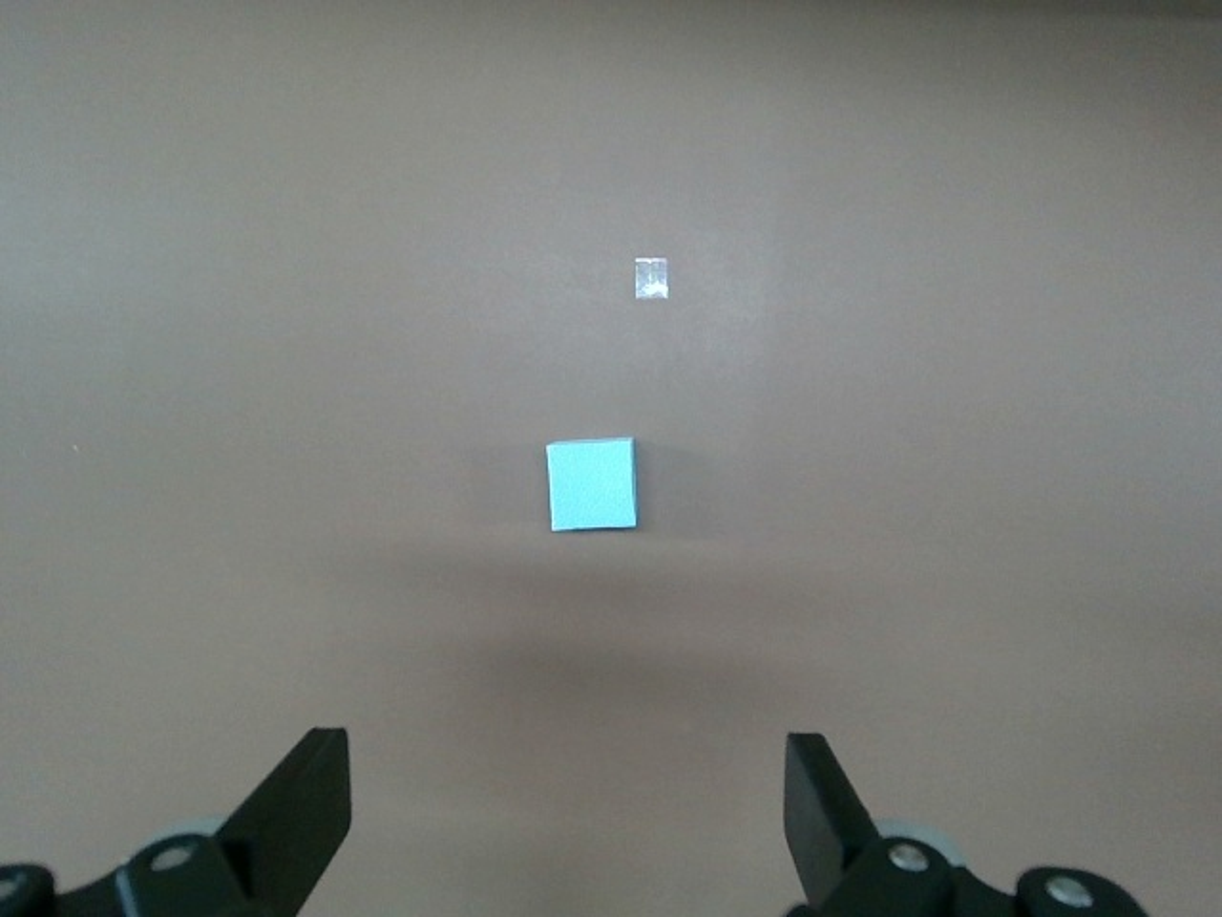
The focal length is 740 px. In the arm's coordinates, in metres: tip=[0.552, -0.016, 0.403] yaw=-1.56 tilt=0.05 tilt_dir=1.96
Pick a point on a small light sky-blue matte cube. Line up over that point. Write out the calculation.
Small light sky-blue matte cube: pixel (592, 472)
Going straight down, the gripper lands at: (627, 501)
Error right in the image ≈ -0.024 m
Error up in the image ≈ 0.020 m
Image right, in the arm's axes = (cos(yaw), sin(yaw)) = (cos(-1.56), sin(-1.56)) = (0.011, -1.000)
Image up, in the arm's axes = (-sin(yaw), cos(yaw)) = (1.000, 0.011)
Move = error right × image right + error up × image up = -0.024 × (0.011, -1.000) + 0.020 × (1.000, 0.011) = (0.020, 0.024) m
New position = tip + move = (0.552, -0.016) + (0.020, 0.024) = (0.572, 0.008) m
Length of the move = √(0.020² + 0.024²) = 0.031 m
Lined up before the move (within 0.02 m)? 0.031 ≥ 0.02, so no
